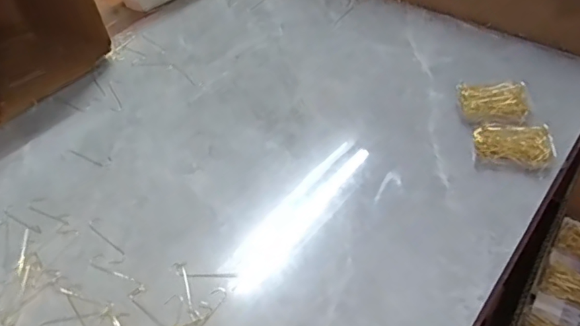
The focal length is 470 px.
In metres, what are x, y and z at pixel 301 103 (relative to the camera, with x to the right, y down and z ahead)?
(0.014, -0.073, 0.583)

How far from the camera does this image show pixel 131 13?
0.804 m

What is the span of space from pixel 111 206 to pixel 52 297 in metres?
0.103

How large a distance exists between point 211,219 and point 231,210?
0.072ft

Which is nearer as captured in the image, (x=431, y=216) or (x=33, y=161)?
(x=431, y=216)

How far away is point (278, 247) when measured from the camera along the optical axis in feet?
1.447

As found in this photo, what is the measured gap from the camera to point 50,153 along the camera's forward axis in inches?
21.31

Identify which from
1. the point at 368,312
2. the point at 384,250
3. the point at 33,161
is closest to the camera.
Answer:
the point at 368,312

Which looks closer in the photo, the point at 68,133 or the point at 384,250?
the point at 384,250

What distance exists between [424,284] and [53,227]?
35.9cm

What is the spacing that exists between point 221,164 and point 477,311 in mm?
289

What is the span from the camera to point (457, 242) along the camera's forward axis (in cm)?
43.7

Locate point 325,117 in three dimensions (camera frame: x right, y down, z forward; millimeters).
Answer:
(42, -54, 564)

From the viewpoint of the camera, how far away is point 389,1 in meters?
0.740

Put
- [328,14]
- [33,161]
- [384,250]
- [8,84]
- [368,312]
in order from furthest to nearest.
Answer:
1. [328,14]
2. [8,84]
3. [33,161]
4. [384,250]
5. [368,312]

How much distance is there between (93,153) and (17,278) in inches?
6.22

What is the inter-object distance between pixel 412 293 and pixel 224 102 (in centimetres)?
32.7

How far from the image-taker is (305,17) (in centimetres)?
71.9

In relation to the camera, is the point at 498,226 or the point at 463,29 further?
the point at 463,29

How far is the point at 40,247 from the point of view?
45.5cm

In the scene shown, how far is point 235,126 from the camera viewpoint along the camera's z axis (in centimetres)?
56.6

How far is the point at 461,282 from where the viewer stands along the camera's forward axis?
1.344ft

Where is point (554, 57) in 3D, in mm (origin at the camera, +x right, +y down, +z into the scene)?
(343, -137, 619)
